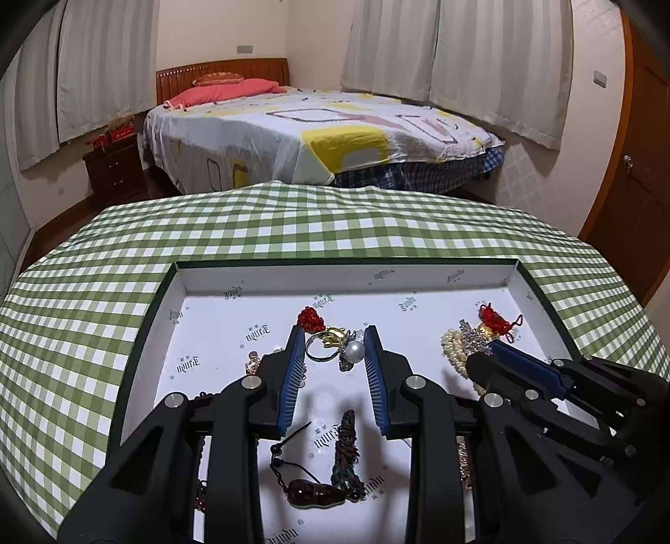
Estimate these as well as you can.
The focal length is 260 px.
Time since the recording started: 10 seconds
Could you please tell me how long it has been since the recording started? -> It has been 10 seconds since the recording started.
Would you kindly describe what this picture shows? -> A black two-fingered gripper reaches over a white tray of jewellery on a green-and-white checked cloth, with a bed, curtains and a wooden door in the background.
Find the real distance, not the image one, between the green-checked bench near [292, 221] and the spot at [315, 380]. Measure in millimeters. Just the number. -> 185
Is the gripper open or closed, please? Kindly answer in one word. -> Open
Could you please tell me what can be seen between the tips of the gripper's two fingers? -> A ring with a pearl
Estimate the depth separation of the green-checked bench near [292, 221] relative to the spot at [315, 380]. Measure in millimeters. Just the number. -> 131
